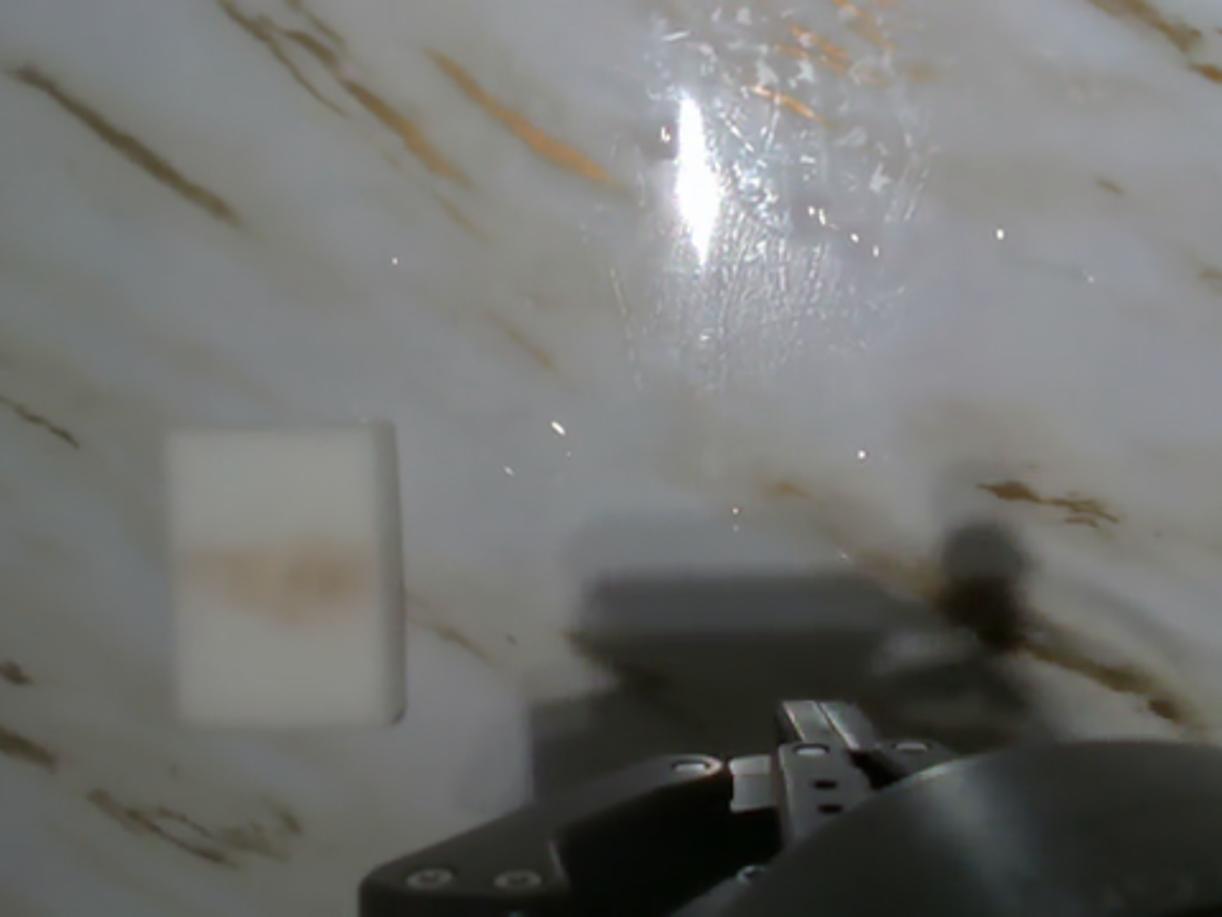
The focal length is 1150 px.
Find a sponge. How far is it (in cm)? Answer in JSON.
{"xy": [286, 505], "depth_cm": 36.4}
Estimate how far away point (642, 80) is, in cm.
37.4
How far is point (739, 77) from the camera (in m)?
0.37
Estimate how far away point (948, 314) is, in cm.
37.6
